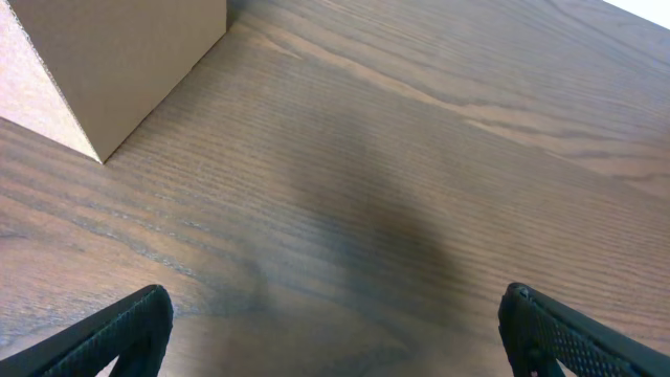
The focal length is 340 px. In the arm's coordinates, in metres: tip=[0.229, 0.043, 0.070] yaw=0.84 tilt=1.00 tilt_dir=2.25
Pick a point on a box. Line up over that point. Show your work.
Box: pixel (98, 56)
Going straight down, the gripper lands at: (289, 346)
Gap right in the image ≈ -0.102 m
Gap up in the image ≈ 0.109 m
Image right, in the arm's axes = (cos(yaw), sin(yaw)) = (cos(0.84), sin(0.84)) = (0.667, 0.745)
Image up, in the arm's axes = (-sin(yaw), cos(yaw)) = (-0.745, 0.667)
Move = gap right * image right + gap up * image up = -0.102 * (0.667, 0.745) + 0.109 * (-0.745, 0.667) = (-0.149, -0.003) m
Goal = tip + move = (0.229, 0.043) + (-0.149, -0.003) = (0.080, 0.040) m
Length of the move = sqrt((-0.149)^2 + (-0.003)^2) = 0.149 m
Already lined up (within 0.02 m)? 0.149 >= 0.02, so no
